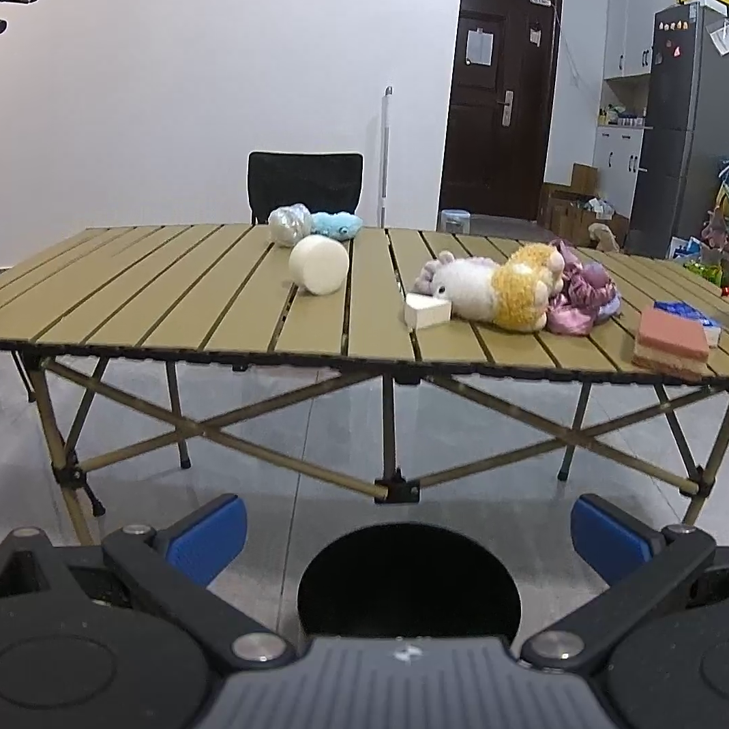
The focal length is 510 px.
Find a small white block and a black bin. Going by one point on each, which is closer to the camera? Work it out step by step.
Small white block: pixel (426, 310), depth ≈ 46.6 cm
Black bin: pixel (408, 577), depth ≈ 57.4 cm
Comparison: 46.6 < 57.4
Closer to the camera: small white block
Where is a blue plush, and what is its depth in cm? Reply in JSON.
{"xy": [336, 224], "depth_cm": 75.4}
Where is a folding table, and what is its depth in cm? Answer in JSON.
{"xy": [153, 307], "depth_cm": 46.9}
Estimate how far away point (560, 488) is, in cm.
106.1
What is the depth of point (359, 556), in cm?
54.0
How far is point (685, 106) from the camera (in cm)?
234.5
